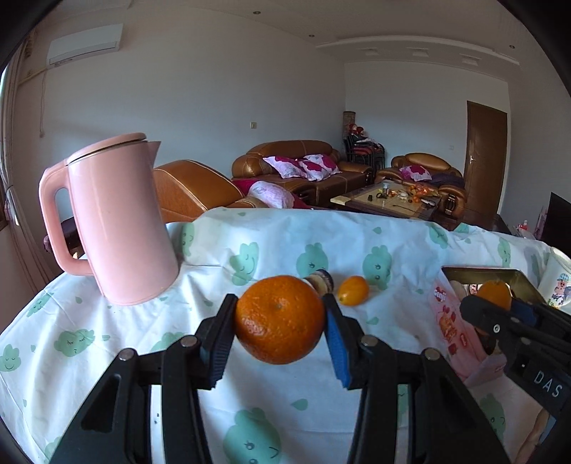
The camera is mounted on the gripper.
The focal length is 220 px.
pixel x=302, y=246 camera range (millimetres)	305
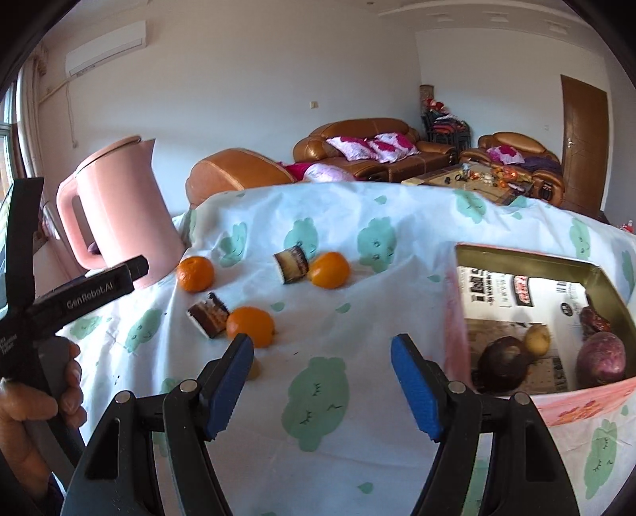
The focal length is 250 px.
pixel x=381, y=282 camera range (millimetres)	227
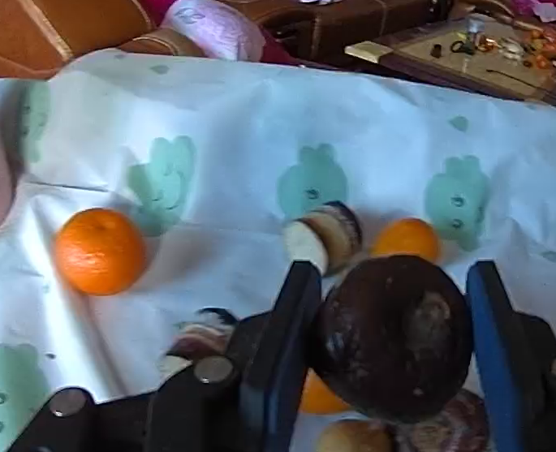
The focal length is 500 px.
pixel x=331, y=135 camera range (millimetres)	314
